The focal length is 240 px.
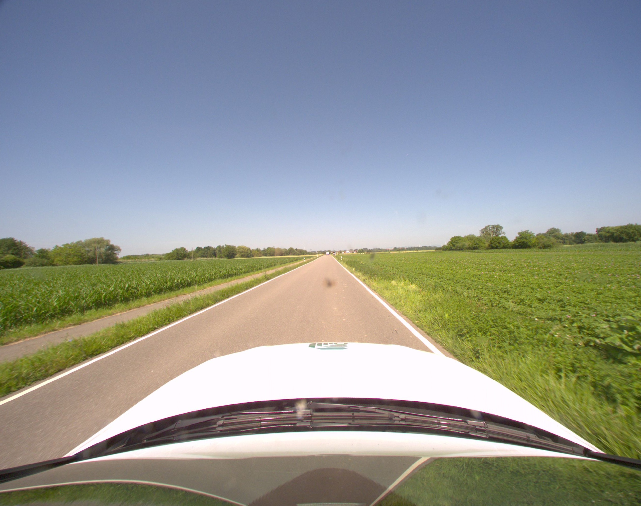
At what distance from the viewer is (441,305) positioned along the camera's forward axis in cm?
556

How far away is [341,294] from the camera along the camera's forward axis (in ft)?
29.1

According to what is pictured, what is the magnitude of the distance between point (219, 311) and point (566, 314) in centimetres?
825

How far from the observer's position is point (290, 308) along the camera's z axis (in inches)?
270

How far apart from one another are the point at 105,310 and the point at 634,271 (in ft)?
86.1

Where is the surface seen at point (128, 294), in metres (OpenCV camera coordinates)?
(-9.13, 1.98, 11.15)

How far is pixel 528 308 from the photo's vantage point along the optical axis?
558 cm

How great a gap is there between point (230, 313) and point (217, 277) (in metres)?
14.7

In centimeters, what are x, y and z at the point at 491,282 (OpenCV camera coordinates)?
(735, 134, 1061)

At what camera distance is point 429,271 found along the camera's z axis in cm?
1631

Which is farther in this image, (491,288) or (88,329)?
(491,288)

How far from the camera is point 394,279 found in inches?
441

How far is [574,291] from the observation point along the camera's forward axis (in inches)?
324

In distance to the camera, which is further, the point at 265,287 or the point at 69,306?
the point at 265,287

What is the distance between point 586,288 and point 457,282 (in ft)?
13.3

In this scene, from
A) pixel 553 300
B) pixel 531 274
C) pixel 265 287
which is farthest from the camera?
pixel 531 274

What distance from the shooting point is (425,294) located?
24.4 feet

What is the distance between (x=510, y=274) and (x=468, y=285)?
22.4 feet

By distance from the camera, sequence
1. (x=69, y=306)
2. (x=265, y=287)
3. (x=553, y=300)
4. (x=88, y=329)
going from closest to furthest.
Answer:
(x=553, y=300), (x=88, y=329), (x=69, y=306), (x=265, y=287)

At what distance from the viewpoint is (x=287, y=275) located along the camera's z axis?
738 inches

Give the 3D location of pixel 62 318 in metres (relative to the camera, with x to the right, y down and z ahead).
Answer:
(-9.17, 2.29, 8.36)

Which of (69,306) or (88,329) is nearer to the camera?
(88,329)

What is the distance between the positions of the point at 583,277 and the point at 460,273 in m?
5.18
